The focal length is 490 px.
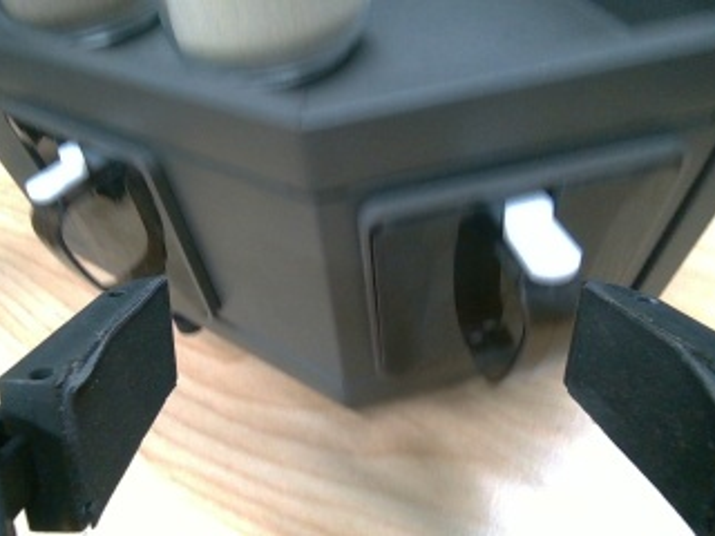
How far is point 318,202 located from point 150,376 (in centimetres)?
5.1

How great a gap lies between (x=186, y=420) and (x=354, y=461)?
0.232 ft

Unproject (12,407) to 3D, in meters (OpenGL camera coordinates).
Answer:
(-0.044, -0.018, -0.059)

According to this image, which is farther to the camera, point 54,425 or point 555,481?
point 555,481

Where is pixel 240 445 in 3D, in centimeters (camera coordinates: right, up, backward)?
(-4.6, -6.9, -18.7)

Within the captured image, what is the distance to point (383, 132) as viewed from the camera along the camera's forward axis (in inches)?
3.98

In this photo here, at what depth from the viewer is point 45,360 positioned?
6.3cm

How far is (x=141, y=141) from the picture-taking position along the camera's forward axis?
13.1 centimetres

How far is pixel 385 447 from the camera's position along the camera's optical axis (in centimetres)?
18.3

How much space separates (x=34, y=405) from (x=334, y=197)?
0.07 m

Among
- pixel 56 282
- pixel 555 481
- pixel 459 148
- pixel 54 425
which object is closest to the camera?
pixel 54 425

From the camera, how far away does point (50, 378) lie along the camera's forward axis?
0.06 meters

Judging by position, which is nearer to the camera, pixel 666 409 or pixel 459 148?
pixel 666 409

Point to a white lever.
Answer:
[539,235]

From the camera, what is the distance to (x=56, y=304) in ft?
0.80

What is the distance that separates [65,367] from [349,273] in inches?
2.96

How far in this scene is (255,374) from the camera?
207 mm

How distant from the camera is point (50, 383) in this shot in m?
0.06
